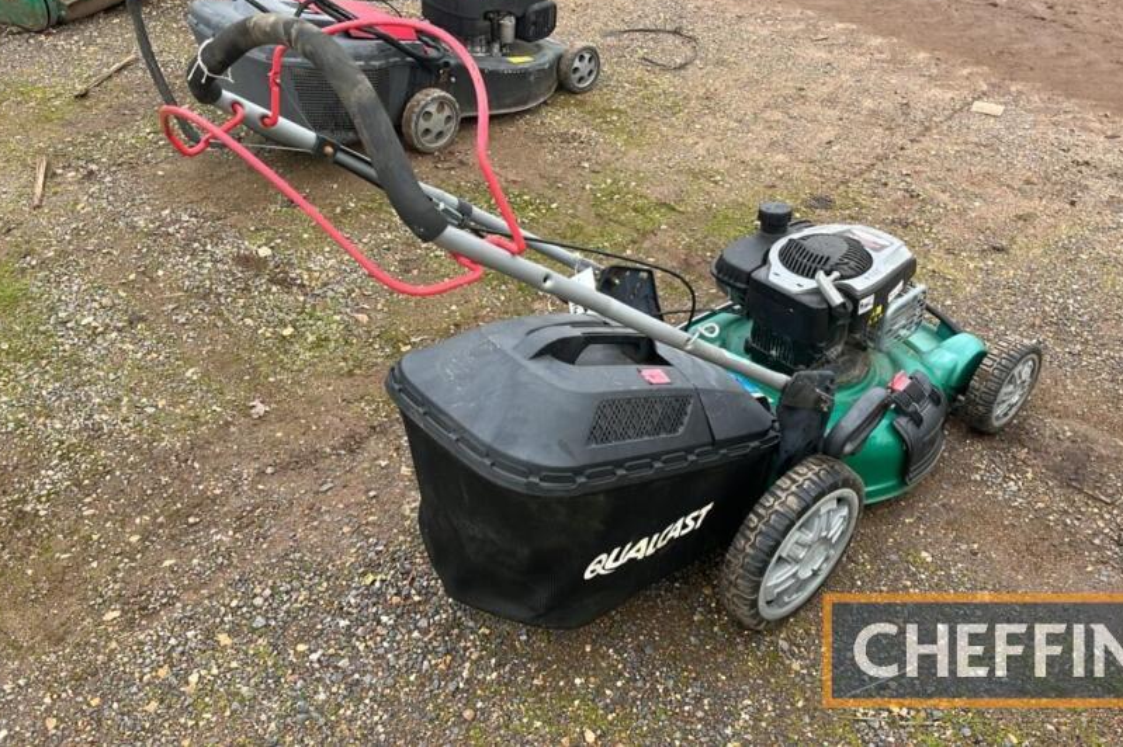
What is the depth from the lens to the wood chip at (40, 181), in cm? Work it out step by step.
Edges: (44, 155), (36, 208)
Physical size parallel to the image plane ≈ 29.9 cm
Apparent size = √((44 - 36)² + (208 - 155)²) = 54 px
Focal length ≈ 980 px
Depth = focal length · physical size / apparent size = 980 · 29.9 / 54 = 542.6 cm
